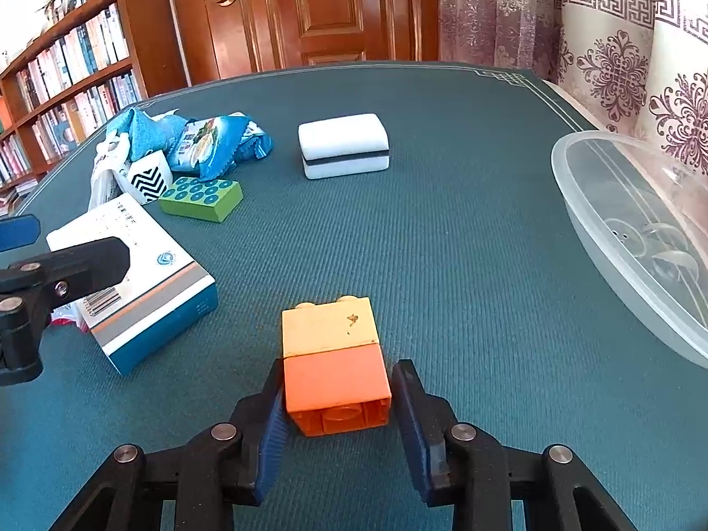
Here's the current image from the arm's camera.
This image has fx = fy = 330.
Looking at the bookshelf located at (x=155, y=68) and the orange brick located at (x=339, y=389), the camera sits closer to the orange brick.
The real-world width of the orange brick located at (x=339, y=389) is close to 0.03 m.
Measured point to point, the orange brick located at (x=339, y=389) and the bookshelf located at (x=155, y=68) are 1.09 m apart.
